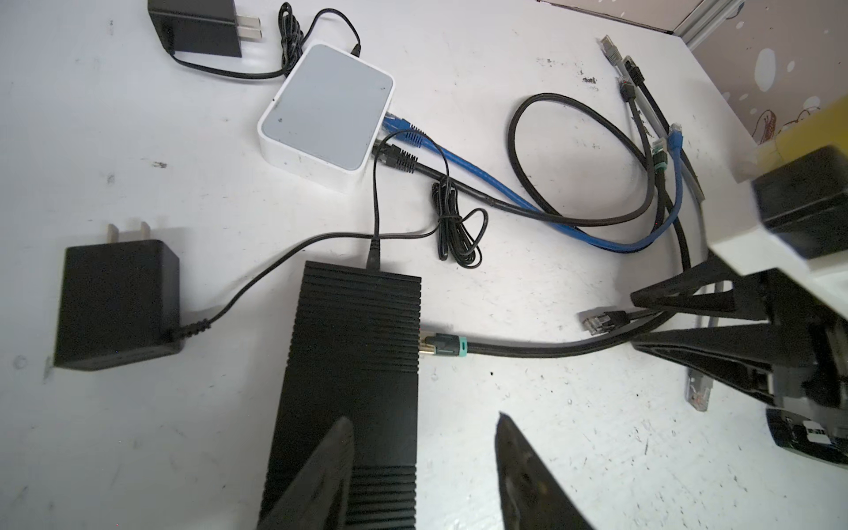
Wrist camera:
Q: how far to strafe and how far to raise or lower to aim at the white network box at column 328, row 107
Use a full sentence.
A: Lining the jaws up with the white network box at column 328, row 107 requires a translation of 62 mm to the left and 82 mm up.
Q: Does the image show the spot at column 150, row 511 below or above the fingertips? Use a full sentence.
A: The spot at column 150, row 511 appears below the fingertips in the image.
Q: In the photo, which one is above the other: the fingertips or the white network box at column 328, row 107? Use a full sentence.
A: In the photo, the white network box at column 328, row 107 is above the fingertips.
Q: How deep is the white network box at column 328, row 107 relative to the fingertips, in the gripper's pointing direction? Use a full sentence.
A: In the gripper's forward direction, the gap from the tips to the white network box at column 328, row 107 measures 170 mm.
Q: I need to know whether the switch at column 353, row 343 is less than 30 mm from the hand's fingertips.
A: no
